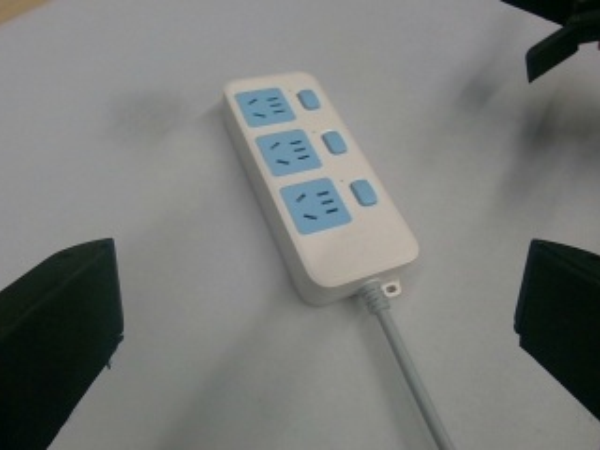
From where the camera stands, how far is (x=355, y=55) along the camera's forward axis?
37.0cm

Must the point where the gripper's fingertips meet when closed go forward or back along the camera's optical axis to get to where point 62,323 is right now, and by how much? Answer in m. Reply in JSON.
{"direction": "back", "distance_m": 0.048}

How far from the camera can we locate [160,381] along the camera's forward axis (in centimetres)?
20.3

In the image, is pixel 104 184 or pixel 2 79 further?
pixel 2 79

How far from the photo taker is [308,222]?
232mm

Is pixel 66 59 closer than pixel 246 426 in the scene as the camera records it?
No

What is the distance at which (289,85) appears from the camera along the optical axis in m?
0.293

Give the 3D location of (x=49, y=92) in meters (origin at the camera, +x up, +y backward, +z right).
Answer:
(0.097, -0.290, -0.184)

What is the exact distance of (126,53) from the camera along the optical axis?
1.066ft

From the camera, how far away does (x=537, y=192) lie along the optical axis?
31.8 centimetres

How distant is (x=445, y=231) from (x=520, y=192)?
0.264 feet

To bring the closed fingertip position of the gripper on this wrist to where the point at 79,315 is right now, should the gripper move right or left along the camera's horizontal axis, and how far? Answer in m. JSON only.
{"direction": "left", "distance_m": 0.044}

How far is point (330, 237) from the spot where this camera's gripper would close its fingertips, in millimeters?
116

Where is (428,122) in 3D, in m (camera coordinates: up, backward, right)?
(0.084, -0.339, 0.105)

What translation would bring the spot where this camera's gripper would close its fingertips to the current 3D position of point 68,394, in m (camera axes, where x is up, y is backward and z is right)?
(-0.022, 0.046, -0.044)

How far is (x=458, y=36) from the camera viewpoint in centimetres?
41.4

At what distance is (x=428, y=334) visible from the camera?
0.242 m

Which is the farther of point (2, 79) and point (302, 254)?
point (2, 79)

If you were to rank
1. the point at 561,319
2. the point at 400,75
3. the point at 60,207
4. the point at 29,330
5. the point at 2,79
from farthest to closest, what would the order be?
1. the point at 400,75
2. the point at 2,79
3. the point at 60,207
4. the point at 561,319
5. the point at 29,330

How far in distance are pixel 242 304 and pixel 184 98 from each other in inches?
6.77

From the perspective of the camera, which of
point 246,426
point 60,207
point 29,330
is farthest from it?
point 60,207

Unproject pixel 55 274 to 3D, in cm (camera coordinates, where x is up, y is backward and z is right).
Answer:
(-0.9, -7.0, -4.3)

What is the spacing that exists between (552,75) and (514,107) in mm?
77

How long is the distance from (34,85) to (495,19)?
44.8 centimetres

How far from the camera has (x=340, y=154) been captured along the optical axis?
0.265 m

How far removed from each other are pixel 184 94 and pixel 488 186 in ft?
0.793
